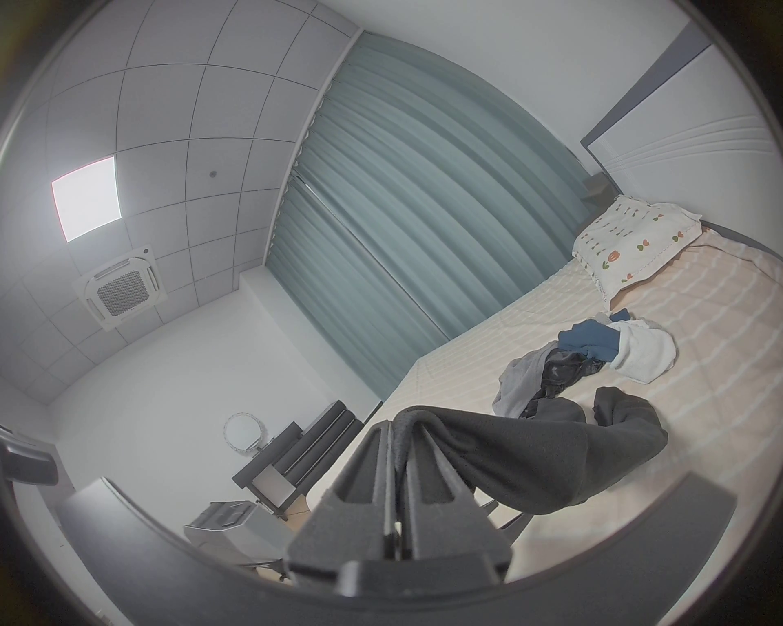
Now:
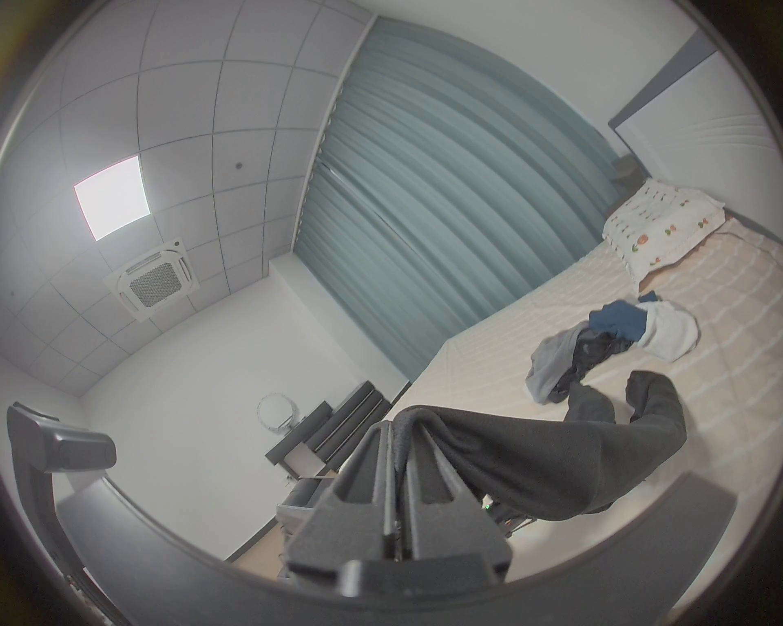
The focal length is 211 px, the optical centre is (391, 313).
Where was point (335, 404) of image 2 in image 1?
[305, 425]
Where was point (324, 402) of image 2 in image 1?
[293, 423]
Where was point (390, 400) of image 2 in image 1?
[362, 420]
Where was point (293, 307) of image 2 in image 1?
[263, 322]
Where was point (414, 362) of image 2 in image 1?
[385, 381]
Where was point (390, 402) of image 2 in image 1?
[362, 422]
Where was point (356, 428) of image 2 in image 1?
[327, 449]
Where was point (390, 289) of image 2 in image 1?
[361, 306]
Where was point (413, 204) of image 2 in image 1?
[385, 222]
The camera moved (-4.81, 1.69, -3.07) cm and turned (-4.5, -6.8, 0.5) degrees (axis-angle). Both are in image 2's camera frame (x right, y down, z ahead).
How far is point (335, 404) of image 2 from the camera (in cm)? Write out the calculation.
In image 1: (305, 425)
Lens distortion: too large to triangulate
Estimated depth ≈ 292.7 cm
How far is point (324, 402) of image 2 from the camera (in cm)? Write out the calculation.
In image 1: (293, 423)
Lens distortion: too large to triangulate
Estimated depth ≈ 250.7 cm
